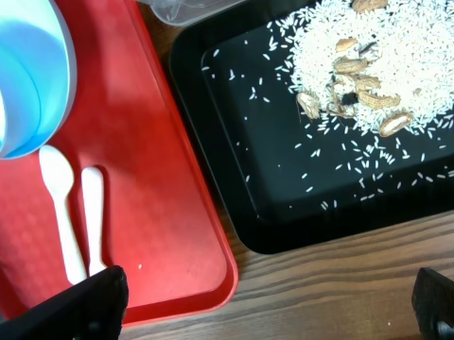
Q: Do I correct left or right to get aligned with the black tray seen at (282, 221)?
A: Right, I think.
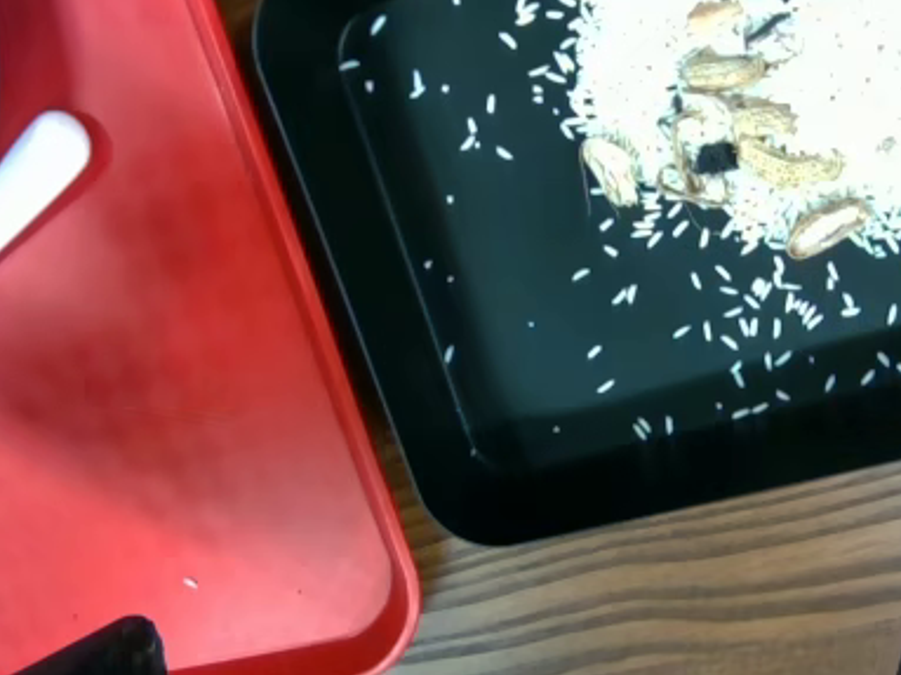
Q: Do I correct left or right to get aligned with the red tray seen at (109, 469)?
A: Left, I think.
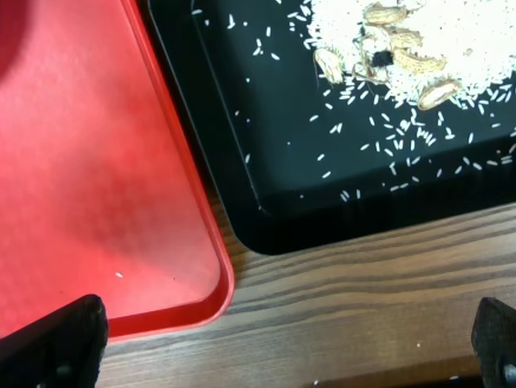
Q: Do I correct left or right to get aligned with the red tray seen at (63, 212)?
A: Left, I think.
